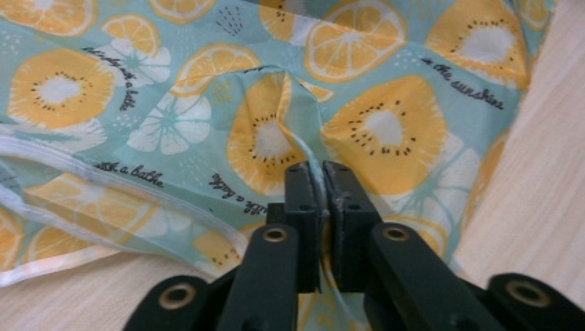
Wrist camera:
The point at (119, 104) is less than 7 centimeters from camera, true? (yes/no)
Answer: No
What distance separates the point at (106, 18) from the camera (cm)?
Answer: 20.6 centimeters
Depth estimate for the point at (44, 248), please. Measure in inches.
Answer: 4.7 inches
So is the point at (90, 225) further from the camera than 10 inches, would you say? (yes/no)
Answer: No
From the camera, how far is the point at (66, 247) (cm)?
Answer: 12.0 centimeters
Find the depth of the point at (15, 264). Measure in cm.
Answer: 11.4 centimeters
